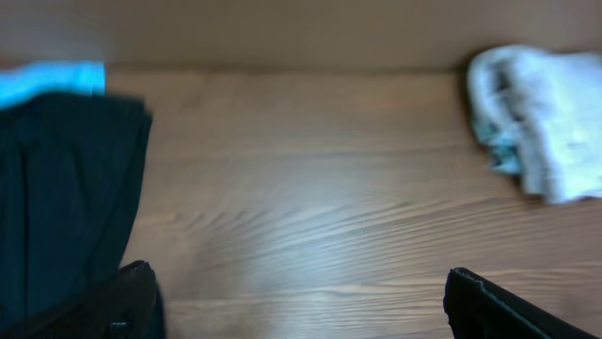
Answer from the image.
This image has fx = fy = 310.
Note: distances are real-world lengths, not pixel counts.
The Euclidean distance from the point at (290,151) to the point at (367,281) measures 9.3 inches.
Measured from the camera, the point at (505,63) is 19.4 inches away.
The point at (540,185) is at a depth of 19.3 inches.
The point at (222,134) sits 19.8 inches from the camera.
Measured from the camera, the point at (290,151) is 20.0 inches away.
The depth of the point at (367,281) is 18.1 inches.
